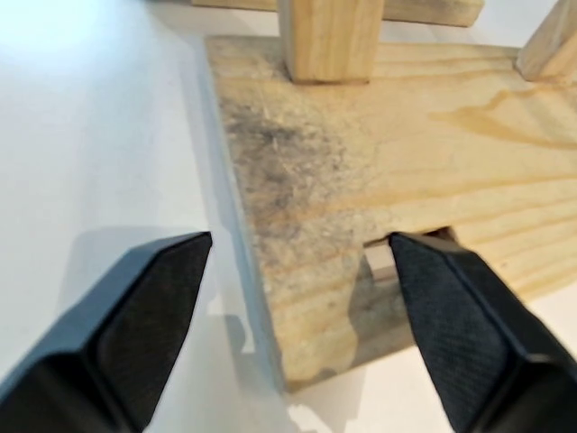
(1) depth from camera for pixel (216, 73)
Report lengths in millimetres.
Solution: 124 mm
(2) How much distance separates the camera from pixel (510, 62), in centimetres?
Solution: 18.0 cm
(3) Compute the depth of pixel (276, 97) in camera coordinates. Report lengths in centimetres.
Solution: 12.2 cm
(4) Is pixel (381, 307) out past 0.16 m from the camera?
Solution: No
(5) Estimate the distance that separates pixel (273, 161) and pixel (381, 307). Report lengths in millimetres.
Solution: 67 mm
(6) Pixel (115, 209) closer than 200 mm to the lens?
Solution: Yes
